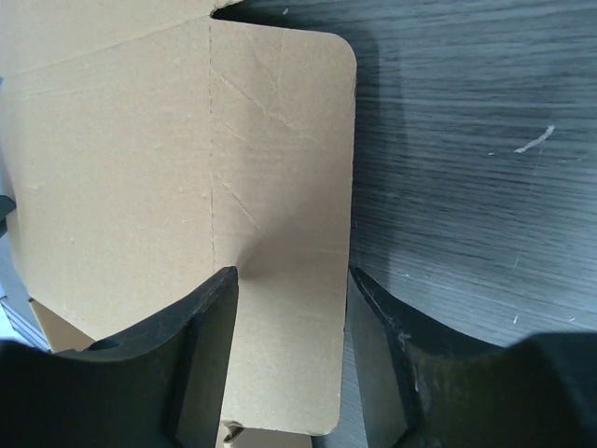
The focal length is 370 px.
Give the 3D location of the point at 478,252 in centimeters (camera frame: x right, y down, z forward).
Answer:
(7.0, 0.9, 13.7)

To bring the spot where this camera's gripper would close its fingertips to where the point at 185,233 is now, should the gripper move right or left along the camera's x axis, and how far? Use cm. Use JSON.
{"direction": "left", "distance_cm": 4.9}

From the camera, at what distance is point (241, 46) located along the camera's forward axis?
13.5cm

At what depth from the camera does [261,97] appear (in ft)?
0.45

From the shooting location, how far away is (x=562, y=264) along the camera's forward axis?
0.12 m

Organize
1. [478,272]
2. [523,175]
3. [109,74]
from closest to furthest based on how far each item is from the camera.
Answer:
[523,175] → [478,272] → [109,74]

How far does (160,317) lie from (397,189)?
100mm

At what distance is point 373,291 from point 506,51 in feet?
0.27

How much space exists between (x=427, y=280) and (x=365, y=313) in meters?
0.06

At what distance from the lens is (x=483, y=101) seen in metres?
0.12

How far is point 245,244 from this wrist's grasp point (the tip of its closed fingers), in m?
0.02

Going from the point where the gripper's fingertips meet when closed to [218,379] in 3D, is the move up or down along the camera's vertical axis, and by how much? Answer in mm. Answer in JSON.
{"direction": "down", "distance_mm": 28}

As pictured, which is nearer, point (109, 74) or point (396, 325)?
point (396, 325)

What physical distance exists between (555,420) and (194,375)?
73mm

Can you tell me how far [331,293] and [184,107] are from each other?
10.2cm

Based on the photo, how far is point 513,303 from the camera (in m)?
0.14

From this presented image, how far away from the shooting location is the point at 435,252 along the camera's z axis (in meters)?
0.15

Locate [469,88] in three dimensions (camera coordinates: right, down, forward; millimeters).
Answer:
(57, -45, 117)

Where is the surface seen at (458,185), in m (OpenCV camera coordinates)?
(0.060, -0.016, 0.132)

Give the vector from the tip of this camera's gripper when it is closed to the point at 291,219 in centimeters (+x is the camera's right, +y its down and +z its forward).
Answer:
(0.1, -2.1, -0.7)

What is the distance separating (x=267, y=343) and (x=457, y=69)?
0.414 feet

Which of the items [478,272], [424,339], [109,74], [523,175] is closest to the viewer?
[424,339]

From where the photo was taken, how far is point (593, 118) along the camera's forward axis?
0.337 ft

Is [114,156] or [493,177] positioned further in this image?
[114,156]

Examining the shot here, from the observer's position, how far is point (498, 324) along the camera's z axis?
0.471 feet

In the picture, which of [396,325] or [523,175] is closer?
[396,325]

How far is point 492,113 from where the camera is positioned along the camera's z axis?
0.382 feet
